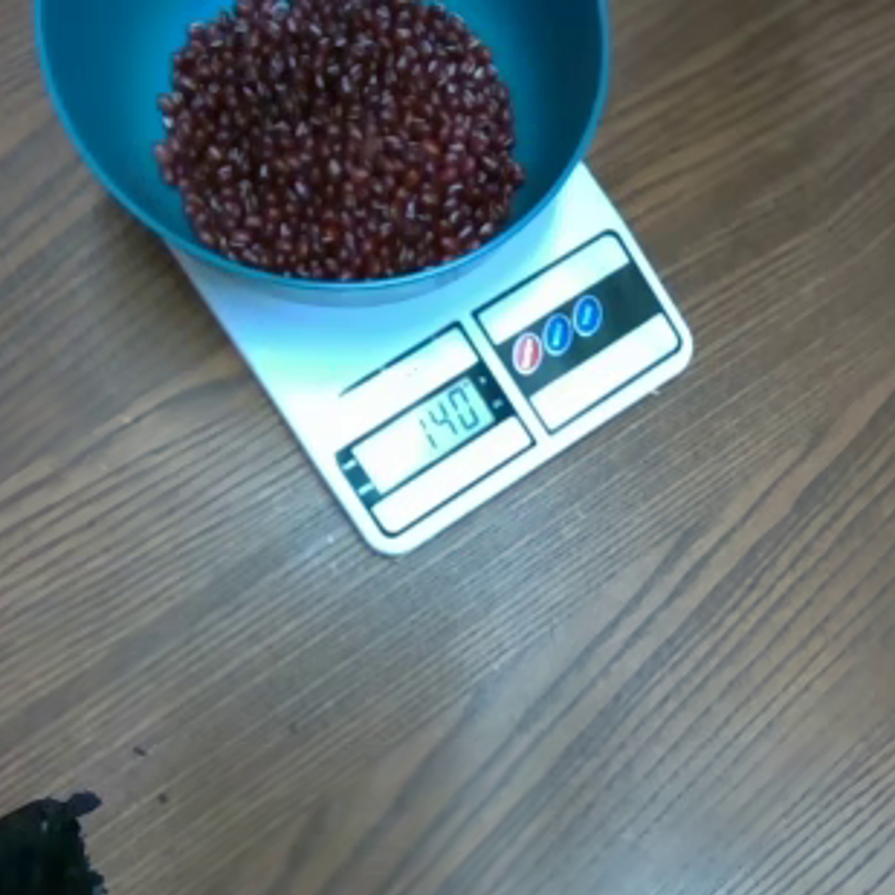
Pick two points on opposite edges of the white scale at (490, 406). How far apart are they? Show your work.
Actual span ≈ 15.3 cm
Opposite edges: (281, 413), (608, 198)
Span in pixels = sqrt((608 - 281)^2 + (413 - 198)^2) = 391 px
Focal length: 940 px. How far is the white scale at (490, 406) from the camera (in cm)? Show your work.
Depth = focal length * actual span / span in pixels = 940 * 15.3 / 391 = 36.8 cm
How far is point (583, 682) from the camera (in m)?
0.372
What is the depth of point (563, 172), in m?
0.285
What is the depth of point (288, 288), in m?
0.271
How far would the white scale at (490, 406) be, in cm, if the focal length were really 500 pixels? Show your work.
Depth = focal length * actual span / span in pixels = 500 * 15.3 / 391 = 19.6 cm
